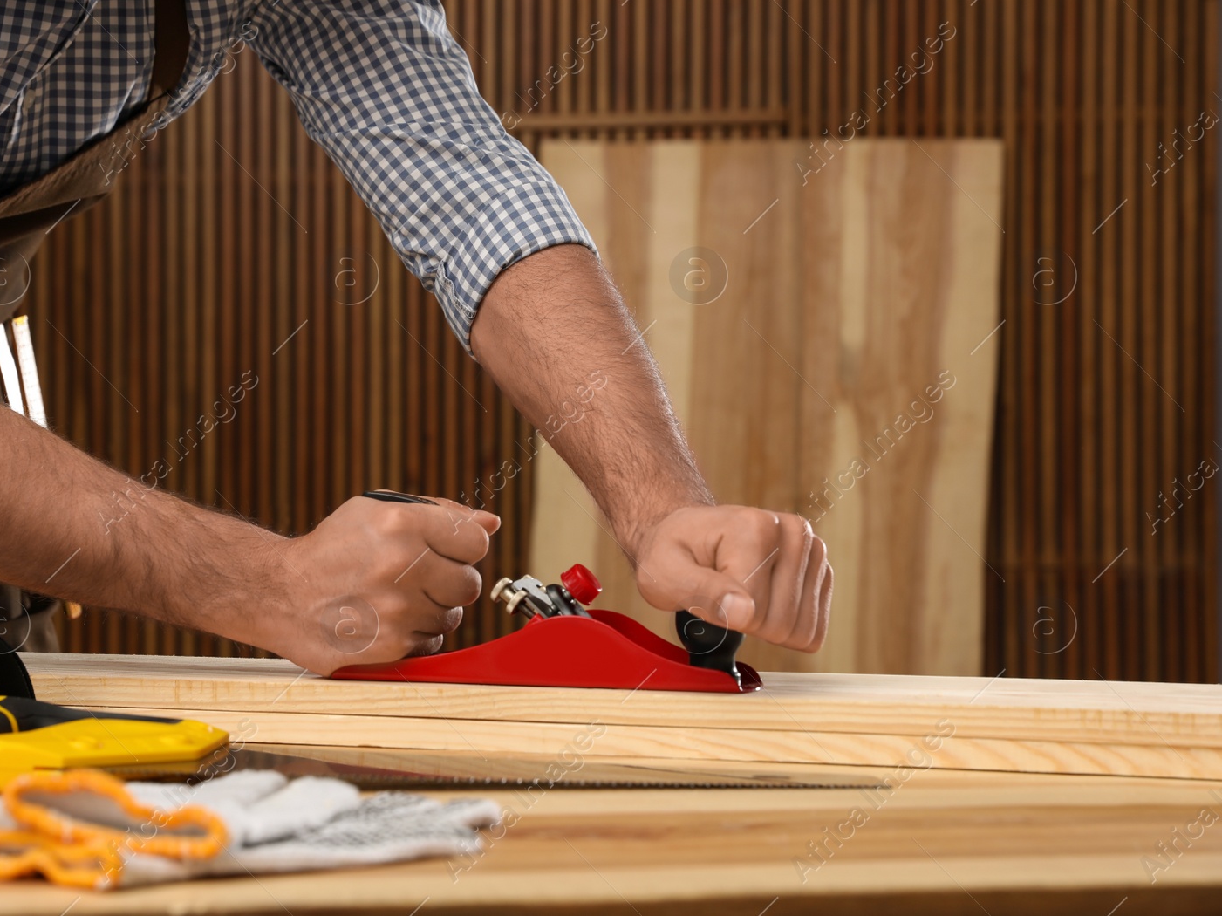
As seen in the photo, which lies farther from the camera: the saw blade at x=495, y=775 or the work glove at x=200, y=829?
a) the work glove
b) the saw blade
b
